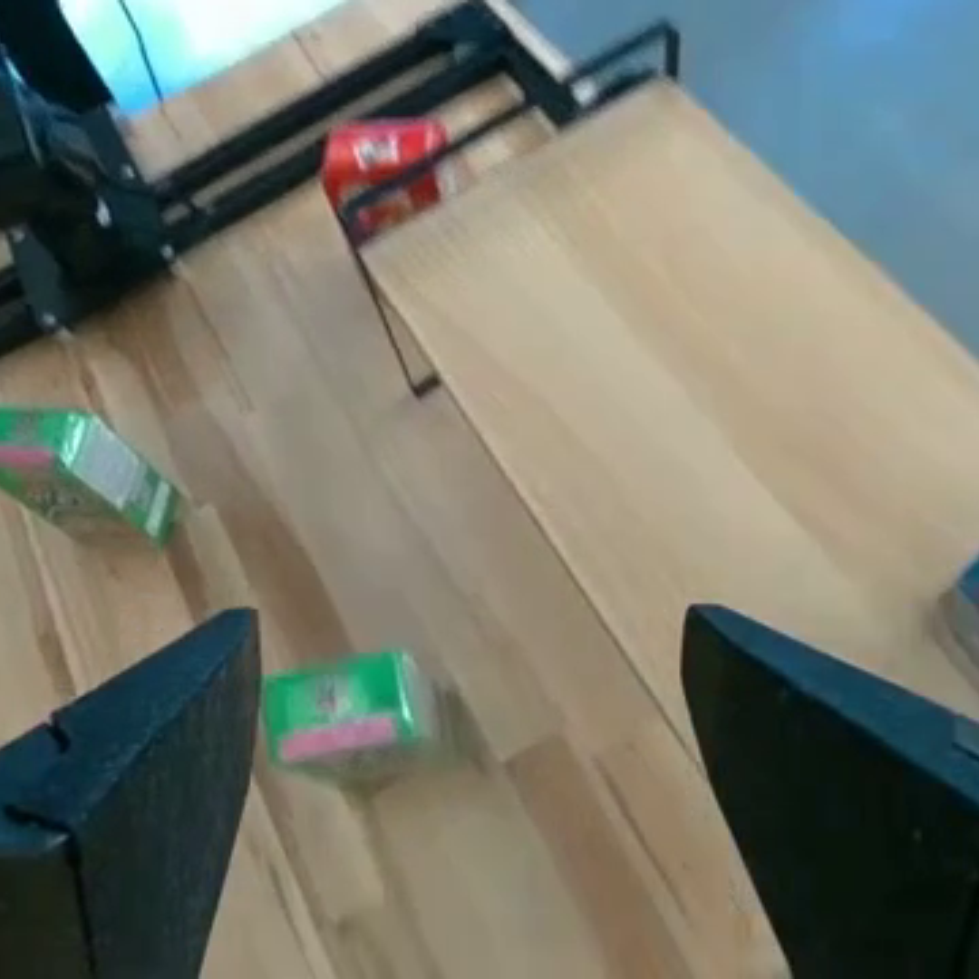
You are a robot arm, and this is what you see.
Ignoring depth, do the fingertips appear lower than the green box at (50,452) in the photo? Yes.
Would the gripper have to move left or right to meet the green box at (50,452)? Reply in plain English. Left!
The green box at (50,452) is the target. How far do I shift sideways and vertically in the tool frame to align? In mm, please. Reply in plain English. Go 208 mm to the left and 99 mm down.
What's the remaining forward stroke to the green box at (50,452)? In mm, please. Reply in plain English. 380 mm ahead.
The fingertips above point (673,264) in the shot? No.
